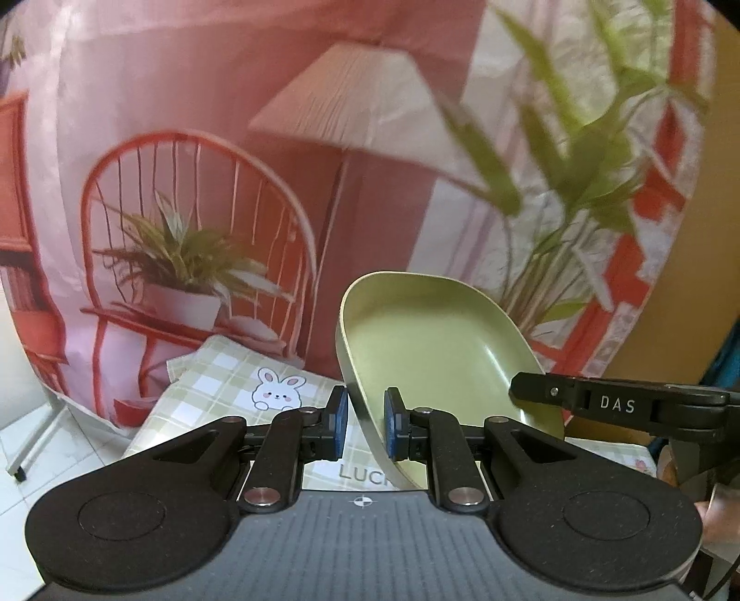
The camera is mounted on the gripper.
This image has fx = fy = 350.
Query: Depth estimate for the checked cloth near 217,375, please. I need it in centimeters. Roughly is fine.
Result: 46
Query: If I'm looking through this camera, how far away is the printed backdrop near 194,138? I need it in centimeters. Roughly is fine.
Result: 35
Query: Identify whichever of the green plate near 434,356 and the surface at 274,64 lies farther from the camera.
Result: surface at 274,64
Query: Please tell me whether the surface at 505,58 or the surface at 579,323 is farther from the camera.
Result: surface at 579,323
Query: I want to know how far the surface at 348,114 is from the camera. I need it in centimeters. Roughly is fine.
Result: 33
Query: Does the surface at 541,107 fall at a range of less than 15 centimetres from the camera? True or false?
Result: false
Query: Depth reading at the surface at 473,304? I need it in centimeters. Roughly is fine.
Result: 24
